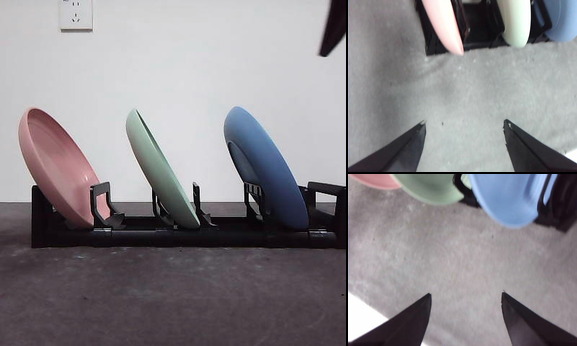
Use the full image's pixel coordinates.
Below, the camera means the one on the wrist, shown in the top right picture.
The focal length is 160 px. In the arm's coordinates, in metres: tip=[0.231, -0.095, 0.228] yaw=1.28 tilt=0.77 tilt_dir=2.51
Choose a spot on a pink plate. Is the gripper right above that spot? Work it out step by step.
Pink plate: pixel (443, 25)
Going straight down, the gripper lands at: (431, 139)
Offset right in the picture ≈ -0.011 m, ignoring height (the point only appears right of the landing spot because of the viewpoint)
Offset up in the picture ≈ 0.151 m
Picture right, in the arm's axes = (cos(yaw), sin(yaw)) = (cos(1.28), sin(1.28)) = (0.287, 0.958)
Picture up, in the arm's axes = (-sin(yaw), cos(yaw)) = (-0.958, 0.287)
Move = offset right × picture right + offset up × picture up = -0.011 × (0.287, 0.958) + 0.151 × (-0.958, 0.287) = (-0.148, 0.033) m
Goal = tip + move = (0.231, -0.095) + (-0.148, 0.033) = (0.083, -0.062) m
Distance to move = √((-0.148)² + 0.033²) = 0.152 m
Lined up (within 0.02 m)? 0.152 ≥ 0.02, so no
